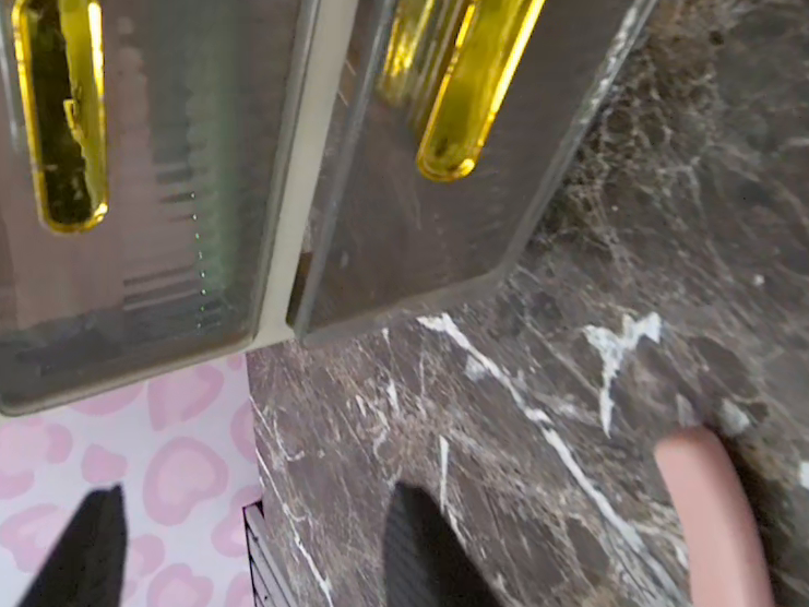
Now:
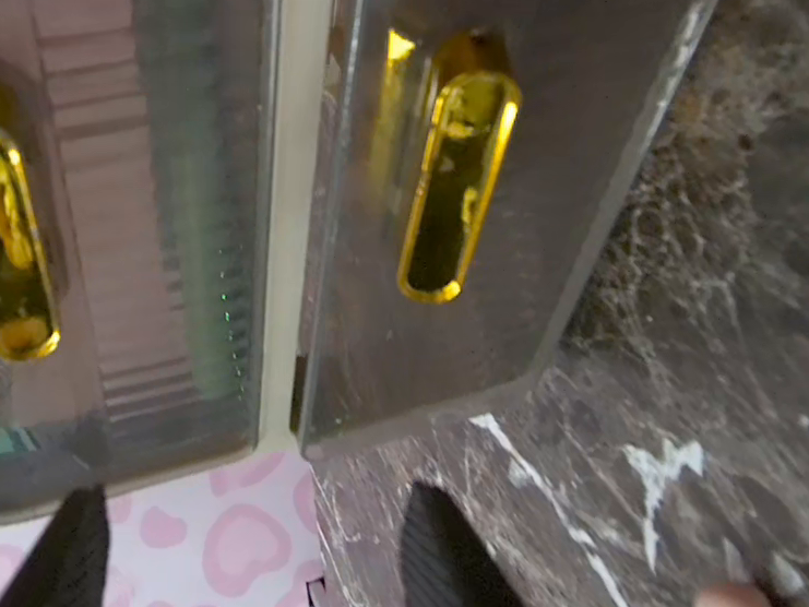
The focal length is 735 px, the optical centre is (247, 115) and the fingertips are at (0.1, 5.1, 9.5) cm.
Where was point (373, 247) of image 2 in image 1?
[391, 131]
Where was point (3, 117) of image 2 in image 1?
out of view
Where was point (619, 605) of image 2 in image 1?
[572, 470]
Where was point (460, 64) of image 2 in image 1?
out of view
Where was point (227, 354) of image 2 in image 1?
[237, 244]
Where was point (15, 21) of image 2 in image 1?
out of view
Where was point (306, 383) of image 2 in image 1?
[308, 276]
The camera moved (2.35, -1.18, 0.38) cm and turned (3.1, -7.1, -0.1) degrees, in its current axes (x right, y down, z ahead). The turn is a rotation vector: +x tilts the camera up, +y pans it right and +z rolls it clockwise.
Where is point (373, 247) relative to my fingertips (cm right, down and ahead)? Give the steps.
In image 1: (391, 131)
Lens distortion: small
With the camera's turn undone = (391, 131) rotated by (-3.1, 7.1, 0.1) degrees = (489, 172)
Shift in x = 489 - 373 = 116 px
Pixels from centre = 489 - 247 = 242 px
Depth = (focal length · move right - pixels from centre · move ahead) / shift = (735 · 2.35 - 242 · 0.38) / 116 = (1727.25 - 91.96) / 116 = 1635.29 / 116 = 14.1 cm
Right of the camera = (x - centre x) · depth / focal length = (373 - 247) · 14.1 / 735 = 2.4 cm
Down from the camera = (y - centre y) · depth / focal length = (247 - 115) · 14.1 / 735 = 2.5 cm
Offset = (right, down, depth) - fingertips = (2.4, 2.5, 14.1) - (0.1, 5.1, 9.5) = (2.3, -2.6, 4.6) cm
Between the fingers? no
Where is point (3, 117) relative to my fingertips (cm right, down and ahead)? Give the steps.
In image 1: out of view, so can't triangulate
Depth ≈ 9.9 cm
Right of the camera = (x - centre x) · depth / focal length = (3 - 247) · 9.9 / 735 = -3.3 cm
Down from the camera = (y - centre y) · depth / focal length = (117 - 115) · 9.9 / 735 = 0.0 cm
Offset = (right, down, depth) - fingertips = (-3.3, 0.0, 9.9) - (0.1, 5.1, 9.5) = (-3.4, -5.1, 0.4) cm
Between the fingers? no
